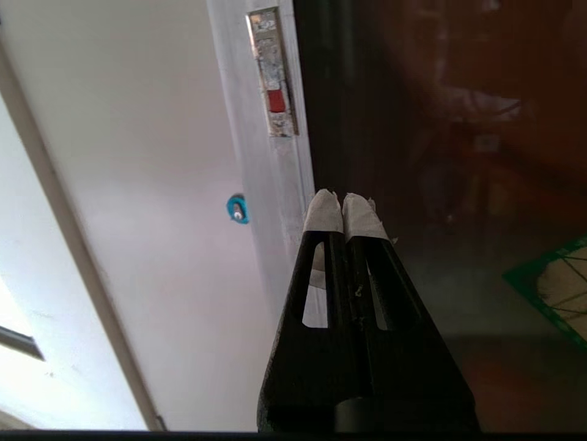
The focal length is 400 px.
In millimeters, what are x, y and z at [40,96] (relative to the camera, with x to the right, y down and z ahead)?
(-486, -238, 780)

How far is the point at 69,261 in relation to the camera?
95.1 centimetres

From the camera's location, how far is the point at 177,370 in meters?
1.01

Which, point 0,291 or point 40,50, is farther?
point 0,291

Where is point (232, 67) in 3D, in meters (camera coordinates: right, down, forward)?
(-0.045, -0.113, 0.296)

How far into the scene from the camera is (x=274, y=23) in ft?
0.85

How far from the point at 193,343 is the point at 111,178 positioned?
40.6 centimetres

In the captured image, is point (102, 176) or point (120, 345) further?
point (120, 345)

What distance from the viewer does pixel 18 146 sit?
83.9 centimetres

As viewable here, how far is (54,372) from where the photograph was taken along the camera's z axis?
4.369 ft

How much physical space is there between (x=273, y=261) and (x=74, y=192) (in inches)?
27.22

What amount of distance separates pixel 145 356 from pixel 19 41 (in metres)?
0.76

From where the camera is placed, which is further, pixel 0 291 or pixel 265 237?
pixel 0 291

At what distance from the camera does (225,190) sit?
0.66 m

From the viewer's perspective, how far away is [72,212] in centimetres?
91.4

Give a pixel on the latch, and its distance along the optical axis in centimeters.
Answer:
[277, 101], 28.6 centimeters

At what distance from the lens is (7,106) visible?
2.619 ft

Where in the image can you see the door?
[465,184]

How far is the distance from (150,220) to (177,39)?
1.173ft
